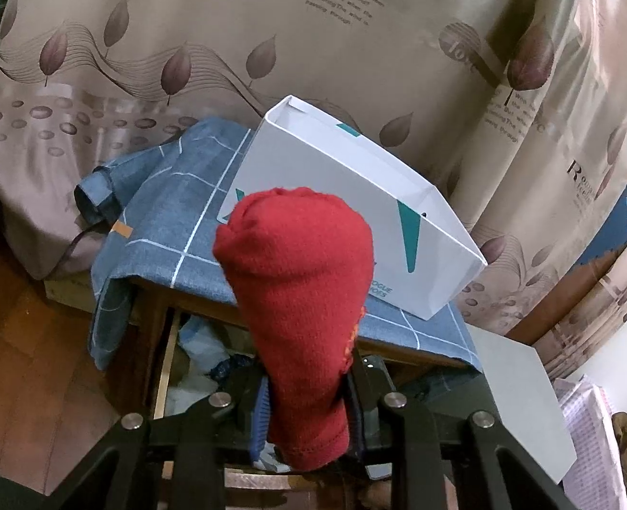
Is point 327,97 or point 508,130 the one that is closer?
point 508,130

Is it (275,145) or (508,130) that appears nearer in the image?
(275,145)

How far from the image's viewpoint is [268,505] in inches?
18.22

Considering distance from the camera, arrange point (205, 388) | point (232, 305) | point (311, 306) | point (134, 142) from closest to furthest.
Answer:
point (311, 306)
point (232, 305)
point (205, 388)
point (134, 142)

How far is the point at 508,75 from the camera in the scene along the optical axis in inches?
13.50

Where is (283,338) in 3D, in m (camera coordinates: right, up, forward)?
(-0.009, -0.025, 0.085)

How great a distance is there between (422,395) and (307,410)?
1.454 feet

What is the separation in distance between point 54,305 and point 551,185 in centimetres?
118.4

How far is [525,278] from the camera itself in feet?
2.076

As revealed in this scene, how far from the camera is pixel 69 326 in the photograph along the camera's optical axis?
49.8 centimetres

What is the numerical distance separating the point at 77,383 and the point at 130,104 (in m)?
0.571

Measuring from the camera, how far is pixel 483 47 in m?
0.366

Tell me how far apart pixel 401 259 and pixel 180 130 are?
0.482 meters

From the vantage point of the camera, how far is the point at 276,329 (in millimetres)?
84

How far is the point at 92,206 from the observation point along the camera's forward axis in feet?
1.358

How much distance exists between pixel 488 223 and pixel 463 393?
36.8 centimetres

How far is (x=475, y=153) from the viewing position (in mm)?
439

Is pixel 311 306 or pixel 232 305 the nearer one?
pixel 311 306

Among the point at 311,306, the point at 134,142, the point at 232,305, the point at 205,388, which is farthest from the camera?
the point at 134,142

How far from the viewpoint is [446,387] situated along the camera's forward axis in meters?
0.414

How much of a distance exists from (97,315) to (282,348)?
0.271 m

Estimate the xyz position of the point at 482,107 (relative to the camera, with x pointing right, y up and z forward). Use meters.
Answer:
(0.339, 0.297, 0.462)

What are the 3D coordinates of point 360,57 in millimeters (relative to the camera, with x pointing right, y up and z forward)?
(85, 352, 435)
